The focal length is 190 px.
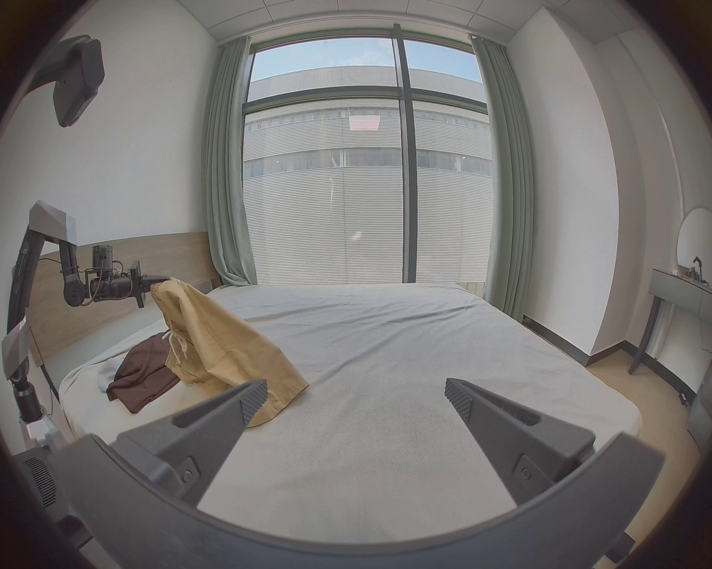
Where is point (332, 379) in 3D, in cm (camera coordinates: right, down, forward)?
(-6.3, 26.2, 49.4)

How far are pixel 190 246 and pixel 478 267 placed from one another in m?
2.306

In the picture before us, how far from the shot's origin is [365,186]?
1457 mm

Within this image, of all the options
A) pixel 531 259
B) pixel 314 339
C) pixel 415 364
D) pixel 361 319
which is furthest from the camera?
pixel 531 259

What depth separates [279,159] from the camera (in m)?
1.391

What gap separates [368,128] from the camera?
133.0cm

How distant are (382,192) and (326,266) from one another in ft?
2.546

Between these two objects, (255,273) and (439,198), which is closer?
(439,198)

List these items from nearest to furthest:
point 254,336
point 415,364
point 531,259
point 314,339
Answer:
1. point 254,336
2. point 415,364
3. point 314,339
4. point 531,259

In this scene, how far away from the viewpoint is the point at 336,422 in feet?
1.189

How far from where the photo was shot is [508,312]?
55.48 inches

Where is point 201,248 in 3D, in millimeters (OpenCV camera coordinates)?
(-1204, -288, 1240)

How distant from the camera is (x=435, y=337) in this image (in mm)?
687

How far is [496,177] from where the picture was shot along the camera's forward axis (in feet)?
3.908

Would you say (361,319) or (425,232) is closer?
(361,319)

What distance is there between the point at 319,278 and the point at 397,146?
131.3 cm

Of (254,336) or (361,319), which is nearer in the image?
(254,336)

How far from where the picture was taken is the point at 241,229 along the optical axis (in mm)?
1373

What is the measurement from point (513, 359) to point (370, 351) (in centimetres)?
48.7

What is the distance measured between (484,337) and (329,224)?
4.387 feet

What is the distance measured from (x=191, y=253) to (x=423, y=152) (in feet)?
6.386

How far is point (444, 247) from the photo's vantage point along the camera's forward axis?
1461mm

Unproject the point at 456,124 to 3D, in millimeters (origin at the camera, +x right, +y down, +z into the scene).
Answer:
(877, -1387, 1231)
